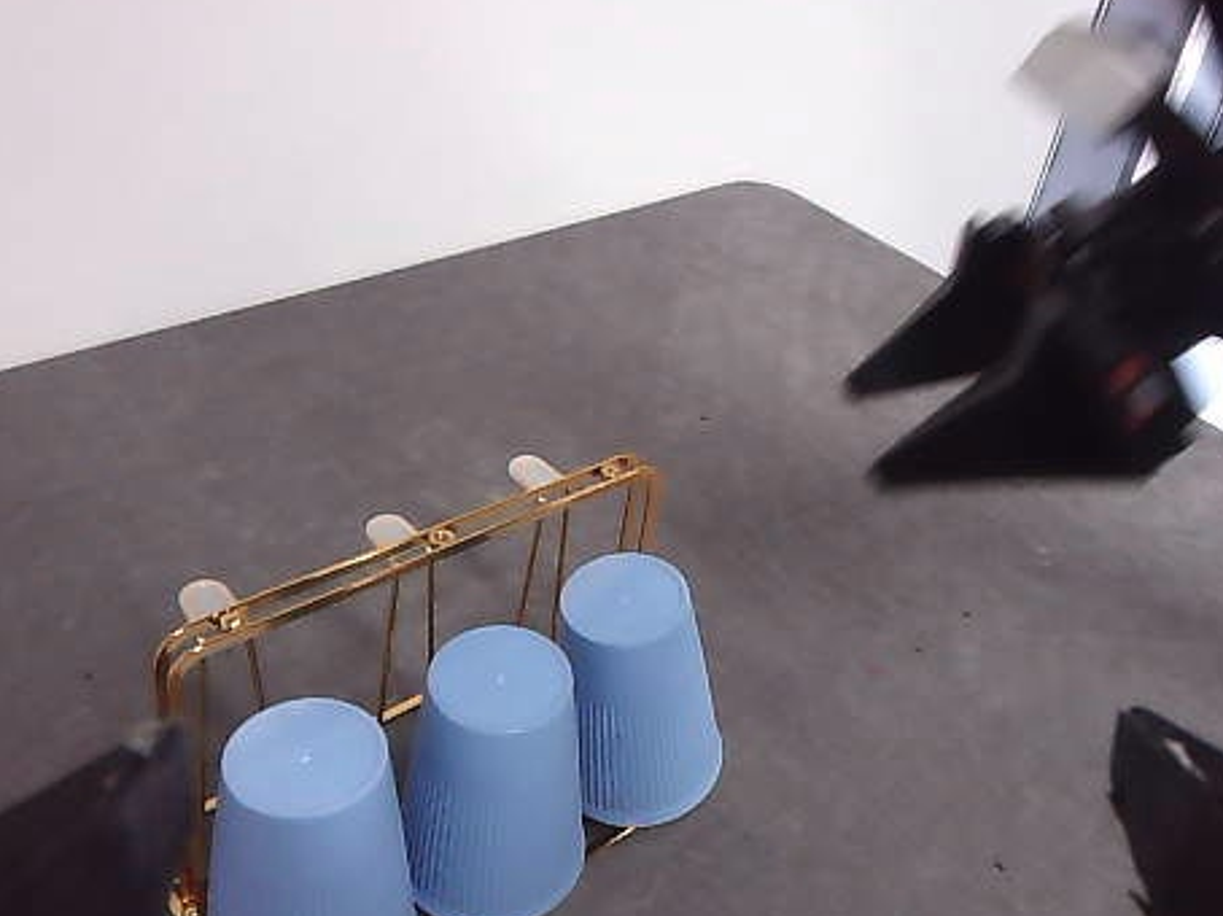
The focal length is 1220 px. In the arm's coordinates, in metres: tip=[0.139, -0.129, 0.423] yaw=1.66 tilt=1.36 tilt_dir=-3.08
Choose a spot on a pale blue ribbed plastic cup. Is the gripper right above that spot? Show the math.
Pale blue ribbed plastic cup: pixel (308, 914)
Where the gripper would land: below the picture
Offset right in the picture ≈ -0.092 m
Offset up in the picture ≈ 0.191 m
Picture right, in the arm's axes = (cos(yaw), sin(yaw)) = (cos(1.66), sin(1.66)) = (-0.089, 0.996)
Picture up, in the arm's axes = (-sin(yaw), cos(yaw)) = (-0.996, -0.089)
Move = offset right × picture right + offset up × picture up = -0.092 × (-0.089, 0.996) + 0.191 × (-0.996, -0.089) = (-0.182, -0.109) m
Target = tip + move = (0.139, -0.129) + (-0.182, -0.109) = (-0.043, -0.238) m
Distance to move = √((-0.182)² + (-0.109)²) = 0.212 m
Lined up (within 0.02 m)? 0.212 ≥ 0.02, so no
